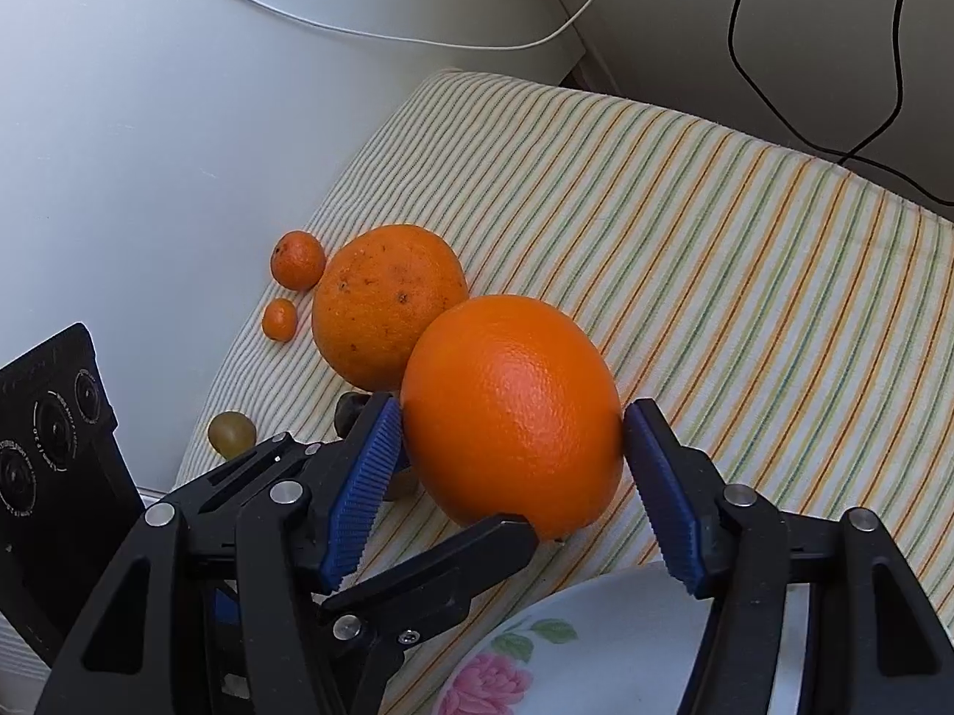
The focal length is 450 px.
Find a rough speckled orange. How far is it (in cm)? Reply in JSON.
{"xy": [388, 304], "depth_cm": 16.3}
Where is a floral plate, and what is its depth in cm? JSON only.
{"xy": [579, 671], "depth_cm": 9.6}
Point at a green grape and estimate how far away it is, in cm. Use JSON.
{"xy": [233, 432], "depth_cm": 23.3}
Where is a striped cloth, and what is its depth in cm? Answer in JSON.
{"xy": [800, 282], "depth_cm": 13.4}
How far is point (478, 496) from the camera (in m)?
0.101
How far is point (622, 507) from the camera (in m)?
0.135
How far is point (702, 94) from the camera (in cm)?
34.4
